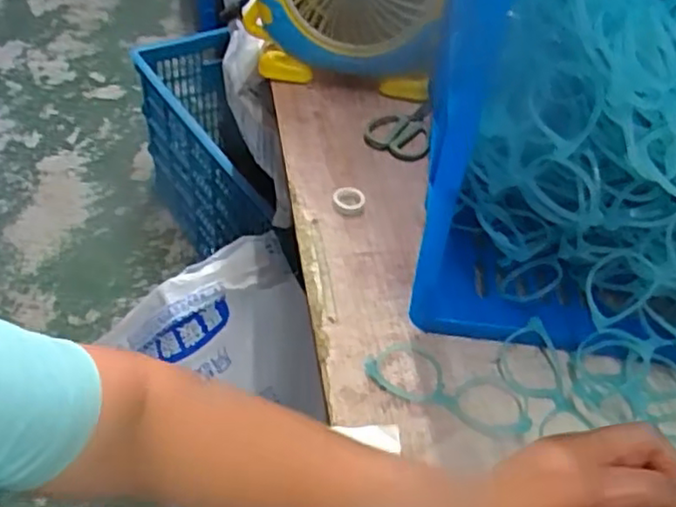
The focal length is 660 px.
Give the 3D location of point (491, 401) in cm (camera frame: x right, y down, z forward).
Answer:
(13.0, 12.5, 56.0)

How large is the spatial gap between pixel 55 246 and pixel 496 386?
1.380 meters

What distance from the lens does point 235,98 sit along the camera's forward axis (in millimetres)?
1011

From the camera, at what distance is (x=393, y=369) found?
0.577 metres

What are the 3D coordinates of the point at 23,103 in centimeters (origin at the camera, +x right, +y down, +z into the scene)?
(-95.4, -45.5, 201.7)

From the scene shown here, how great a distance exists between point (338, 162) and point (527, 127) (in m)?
0.323

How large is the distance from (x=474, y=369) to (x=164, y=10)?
2102mm

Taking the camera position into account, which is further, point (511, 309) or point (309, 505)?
point (511, 309)

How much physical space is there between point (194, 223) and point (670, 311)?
4.093 ft

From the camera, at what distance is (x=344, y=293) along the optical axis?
2.083 ft

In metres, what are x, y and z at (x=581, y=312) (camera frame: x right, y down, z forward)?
(0.232, 0.057, 0.631)

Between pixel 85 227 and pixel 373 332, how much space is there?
1.277 meters

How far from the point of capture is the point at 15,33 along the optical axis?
2.325m

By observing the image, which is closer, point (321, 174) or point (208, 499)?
point (208, 499)

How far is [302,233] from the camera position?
27.19 inches

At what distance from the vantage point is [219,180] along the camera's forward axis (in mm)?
1403

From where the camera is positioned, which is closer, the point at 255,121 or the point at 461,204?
the point at 461,204

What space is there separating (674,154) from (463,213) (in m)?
0.250

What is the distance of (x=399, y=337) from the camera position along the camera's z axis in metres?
0.612

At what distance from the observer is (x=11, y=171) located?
1807mm

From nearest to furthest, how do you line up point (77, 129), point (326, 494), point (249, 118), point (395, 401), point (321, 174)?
point (326, 494) → point (395, 401) → point (321, 174) → point (249, 118) → point (77, 129)

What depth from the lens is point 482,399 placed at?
1.844 ft

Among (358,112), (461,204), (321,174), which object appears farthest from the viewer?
(358,112)
